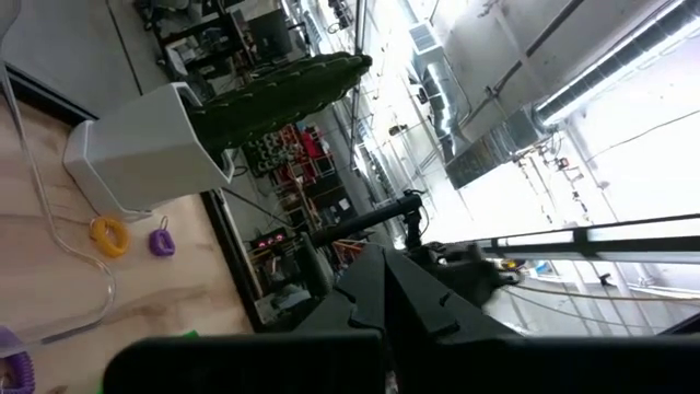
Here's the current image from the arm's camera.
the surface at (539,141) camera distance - 2.44 metres
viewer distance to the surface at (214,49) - 3.14 metres
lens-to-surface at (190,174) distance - 0.38 metres
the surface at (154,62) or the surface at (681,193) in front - the surface at (681,193)
